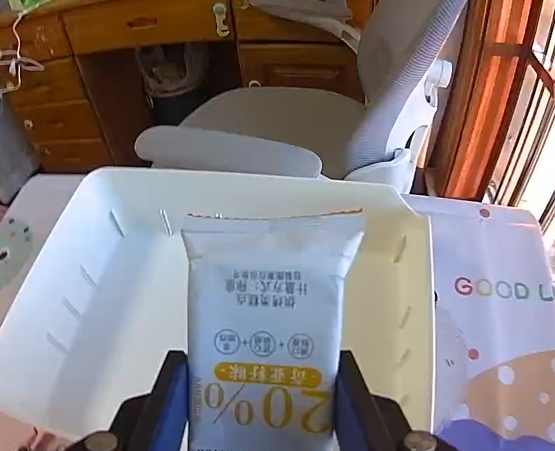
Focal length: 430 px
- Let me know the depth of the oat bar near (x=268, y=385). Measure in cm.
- 10.4 cm
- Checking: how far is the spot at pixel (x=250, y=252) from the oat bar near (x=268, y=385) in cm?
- 3.5 cm
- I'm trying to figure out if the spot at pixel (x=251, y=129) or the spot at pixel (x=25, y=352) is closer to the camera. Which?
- the spot at pixel (x=25, y=352)
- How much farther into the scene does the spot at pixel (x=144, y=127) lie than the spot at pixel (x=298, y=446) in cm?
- 142.1 cm
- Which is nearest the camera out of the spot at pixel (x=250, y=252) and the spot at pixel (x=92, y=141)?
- the spot at pixel (x=250, y=252)
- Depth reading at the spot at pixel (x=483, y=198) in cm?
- 86.1 cm
